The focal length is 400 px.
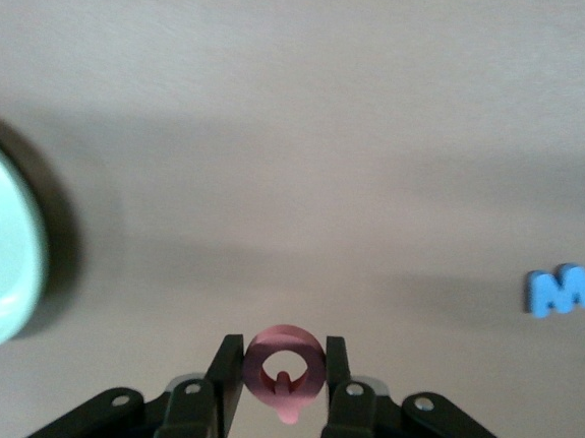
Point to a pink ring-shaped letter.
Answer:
[283, 364]

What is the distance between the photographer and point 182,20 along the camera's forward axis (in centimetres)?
24.7

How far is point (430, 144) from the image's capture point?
9.58 inches

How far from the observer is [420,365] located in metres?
0.287

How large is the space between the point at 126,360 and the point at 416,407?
286 millimetres

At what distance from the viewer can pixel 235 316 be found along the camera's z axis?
300mm

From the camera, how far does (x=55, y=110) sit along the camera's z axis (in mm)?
276

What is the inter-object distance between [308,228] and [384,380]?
13.3cm

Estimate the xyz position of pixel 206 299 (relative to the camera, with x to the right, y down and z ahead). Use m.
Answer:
(-0.065, 0.061, 0.299)

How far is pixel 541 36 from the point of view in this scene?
21.7 cm

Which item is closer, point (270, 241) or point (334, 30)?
point (334, 30)

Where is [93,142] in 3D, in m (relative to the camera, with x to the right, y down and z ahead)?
(-0.138, -0.053, 0.279)

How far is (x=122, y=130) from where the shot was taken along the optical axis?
27.3cm

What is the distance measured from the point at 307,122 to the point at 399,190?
0.074 metres

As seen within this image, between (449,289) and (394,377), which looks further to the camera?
(394,377)

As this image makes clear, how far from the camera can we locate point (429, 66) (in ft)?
0.758

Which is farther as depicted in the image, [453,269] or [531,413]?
[531,413]

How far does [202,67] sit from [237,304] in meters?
0.167
